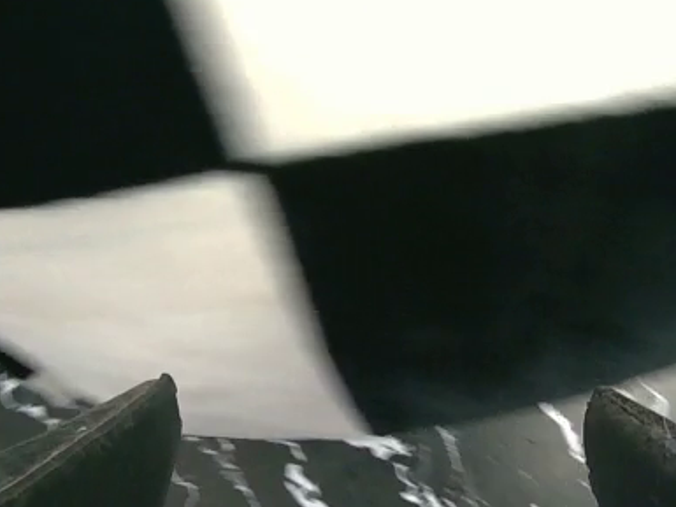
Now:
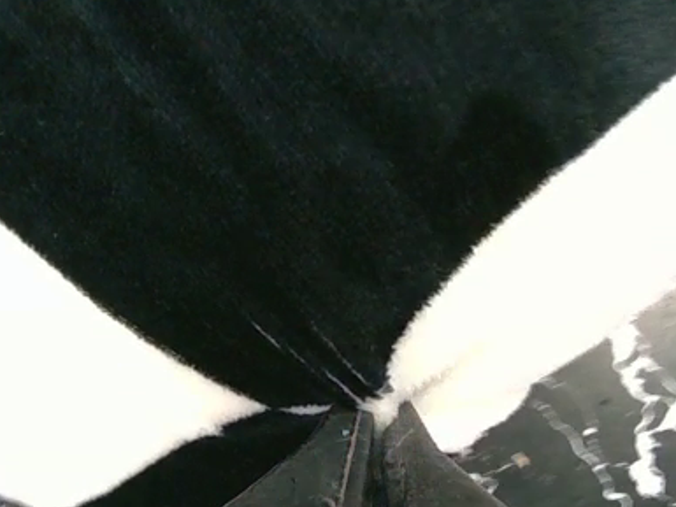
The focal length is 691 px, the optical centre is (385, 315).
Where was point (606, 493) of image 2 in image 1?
out of view
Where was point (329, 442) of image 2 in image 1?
on the gripper
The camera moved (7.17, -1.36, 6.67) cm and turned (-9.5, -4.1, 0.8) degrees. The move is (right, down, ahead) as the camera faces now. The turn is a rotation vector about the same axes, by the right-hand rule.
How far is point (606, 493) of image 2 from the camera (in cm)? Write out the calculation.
Same point in image 1: out of view, so can't triangulate
Estimated depth ~ 34.7 cm
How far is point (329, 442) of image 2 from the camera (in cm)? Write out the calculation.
Same point in image 1: it moves with the camera, so can't triangulate
Estimated depth ~ 10.9 cm
